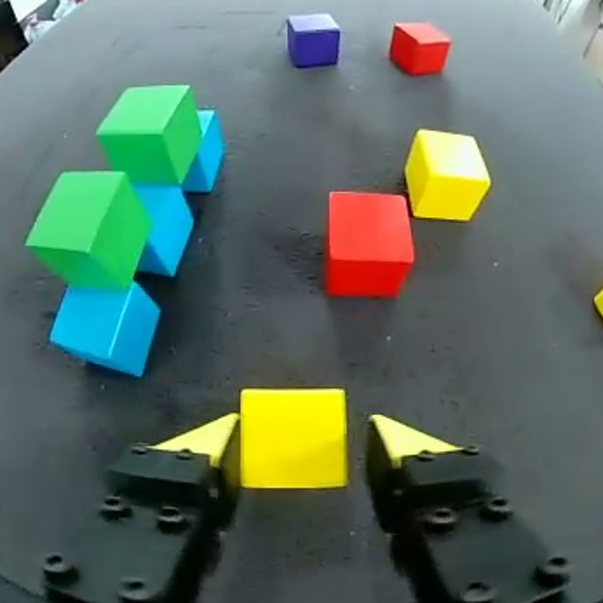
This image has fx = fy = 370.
Is the yellow cube located at x=293, y=429 down or up from the purple cube located at x=312, y=33, going by the image? Down
Is the width of the red cube located at x=370, y=255 smaller than 5 cm? Yes
For the blue cube located at x=107, y=326 to end up at the purple cube located at x=312, y=33, does it shift right or left? Right
What is the depth of the blue cube located at x=107, y=326 relative to the purple cube located at x=312, y=33, as seen from the camera: closer or farther? Closer
Tell me whether the yellow cube located at x=293, y=429 is left or right of the blue cube located at x=107, y=326 in the image. Right
Determine if the red cube located at x=370, y=255 sits right or left of the blue cube located at x=107, y=326 in the picture. Right
Considering only the vertical axis of the image, is the yellow cube located at x=293, y=429 down or up from the red cube located at x=370, y=255? Down
